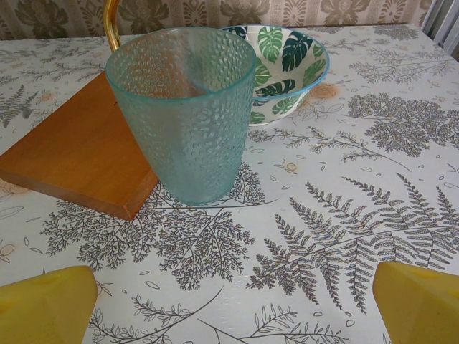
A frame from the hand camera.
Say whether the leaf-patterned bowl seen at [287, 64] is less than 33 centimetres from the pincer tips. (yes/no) Yes
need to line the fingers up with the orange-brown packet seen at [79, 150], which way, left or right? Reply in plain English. The side of the gripper that the orange-brown packet seen at [79, 150] is on is the left.
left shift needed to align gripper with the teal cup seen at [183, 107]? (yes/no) Yes
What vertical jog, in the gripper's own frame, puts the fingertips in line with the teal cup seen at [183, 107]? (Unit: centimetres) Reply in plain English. The up/down offset of the teal cup seen at [183, 107] from the tool axis, in the gripper frame, is 4.5 centimetres up.
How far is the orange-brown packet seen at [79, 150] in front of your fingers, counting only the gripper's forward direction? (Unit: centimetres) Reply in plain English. Projected onto the approach axis, the distance from the fingertips to the orange-brown packet seen at [79, 150] comes to 13.2 centimetres.
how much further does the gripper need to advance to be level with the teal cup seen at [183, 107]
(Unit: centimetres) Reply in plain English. Ignoring sideways offset, the teal cup seen at [183, 107] is ahead of the fingertips along the gripper's pointing direction by 5.4 centimetres.
